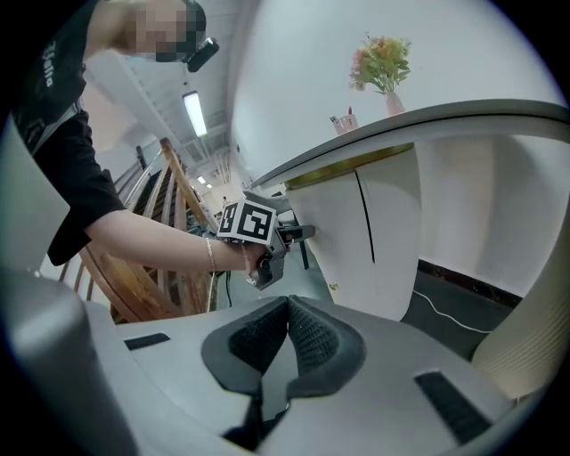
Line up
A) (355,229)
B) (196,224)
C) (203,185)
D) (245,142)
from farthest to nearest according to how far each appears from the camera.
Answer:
(203,185)
(245,142)
(196,224)
(355,229)

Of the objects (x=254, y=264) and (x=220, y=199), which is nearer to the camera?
(x=254, y=264)

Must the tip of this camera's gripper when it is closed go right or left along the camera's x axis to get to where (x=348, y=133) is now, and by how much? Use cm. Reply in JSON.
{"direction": "right", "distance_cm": 6.8}

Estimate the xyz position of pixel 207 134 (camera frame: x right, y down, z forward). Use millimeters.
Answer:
(-1843, -2135, 2460)

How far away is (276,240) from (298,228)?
71 mm

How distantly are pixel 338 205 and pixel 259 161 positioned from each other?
2227 millimetres

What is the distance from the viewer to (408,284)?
14.02 inches

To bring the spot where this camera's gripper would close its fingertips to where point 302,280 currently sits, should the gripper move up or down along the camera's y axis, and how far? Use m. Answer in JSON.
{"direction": "down", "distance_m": 0.381}

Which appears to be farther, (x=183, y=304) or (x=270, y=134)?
(x=270, y=134)

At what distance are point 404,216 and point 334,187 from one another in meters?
0.177

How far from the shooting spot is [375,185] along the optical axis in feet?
0.714

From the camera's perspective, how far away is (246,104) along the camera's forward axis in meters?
1.387

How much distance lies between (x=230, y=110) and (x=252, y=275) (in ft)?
10.048

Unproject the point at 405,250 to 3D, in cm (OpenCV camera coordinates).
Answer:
(30.3, 5.9, 28.1)

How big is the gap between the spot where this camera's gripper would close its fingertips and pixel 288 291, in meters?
1.029

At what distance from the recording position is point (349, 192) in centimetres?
23.6

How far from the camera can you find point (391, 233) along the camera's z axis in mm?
255

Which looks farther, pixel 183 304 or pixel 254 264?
pixel 183 304

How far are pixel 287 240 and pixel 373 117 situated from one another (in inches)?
27.55

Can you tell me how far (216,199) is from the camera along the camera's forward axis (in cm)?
404.2

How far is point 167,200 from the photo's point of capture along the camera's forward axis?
115.5cm

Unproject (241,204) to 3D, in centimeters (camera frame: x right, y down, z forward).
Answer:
(-7.4, -3.8, 20.7)

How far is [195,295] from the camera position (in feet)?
3.241

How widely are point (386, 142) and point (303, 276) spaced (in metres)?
1.124

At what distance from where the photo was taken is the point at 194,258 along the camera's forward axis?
0.192 m

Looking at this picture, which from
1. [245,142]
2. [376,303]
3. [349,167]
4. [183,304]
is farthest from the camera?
[245,142]

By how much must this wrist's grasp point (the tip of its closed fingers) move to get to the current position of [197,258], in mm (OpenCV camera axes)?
(-143, -2, 89)
